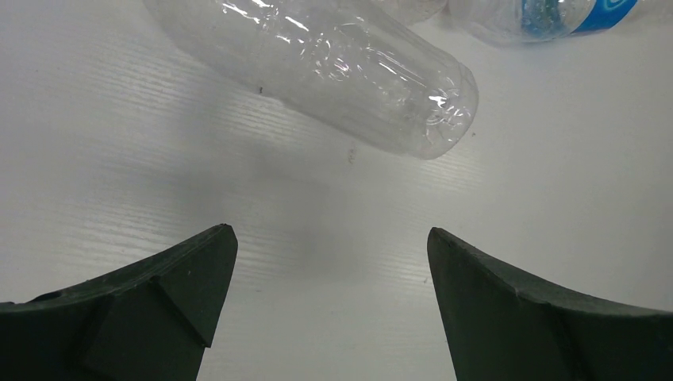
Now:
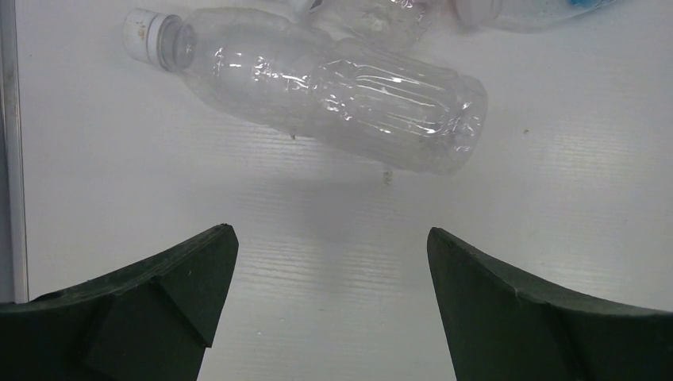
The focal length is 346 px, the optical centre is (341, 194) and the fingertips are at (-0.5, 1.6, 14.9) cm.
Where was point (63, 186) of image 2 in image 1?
out of view
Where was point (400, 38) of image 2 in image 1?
[413, 13]
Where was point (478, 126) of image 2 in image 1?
[469, 116]
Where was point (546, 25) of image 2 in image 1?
[505, 43]
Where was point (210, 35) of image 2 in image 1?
out of view
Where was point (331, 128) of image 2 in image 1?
[324, 92]
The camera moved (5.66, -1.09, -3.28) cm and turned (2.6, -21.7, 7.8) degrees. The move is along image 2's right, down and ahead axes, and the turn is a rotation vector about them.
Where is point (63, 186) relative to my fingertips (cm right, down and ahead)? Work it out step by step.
Match in image 1: out of view, so can't triangulate
Depth ≈ 25.1 cm
Right of the camera ≈ -20.5 cm
Down from the camera ≈ -0.6 cm
Offset = (right, down, depth) - fingertips = (-20.5, -0.6, 25.1) - (-0.5, 1.6, 14.9) = (-20.0, -2.2, 10.2) cm
Is that point where the fingertips would close? no
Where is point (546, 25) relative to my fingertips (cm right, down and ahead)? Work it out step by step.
Match in image 1: (505, 43)
Lens distortion: small
Corrected for the turn = (505, 43) rotated by (-2.6, 21.7, -7.8) degrees = (673, -17)
Parallax in x = 673 - 546 = 127 px
Pixels from centre = 673 - 341 = 332 px
Depth = (focal length · move right - pixels from centre · move ahead) / parallax = (346 · 5.66 - 332 · (-3.28)) / 127 = (1958.36 - (-1088.96)) / 127 = 3047.32 / 127 = 24.0 cm
Right of the camera ≈ 14.5 cm
Down from the camera ≈ -12.0 cm
Offset = (right, down, depth) - fingertips = (14.5, -12.0, 24.0) - (-0.5, 1.6, 14.9) = (15.0, -13.6, 9.1) cm
Is that point where the fingertips would close? no
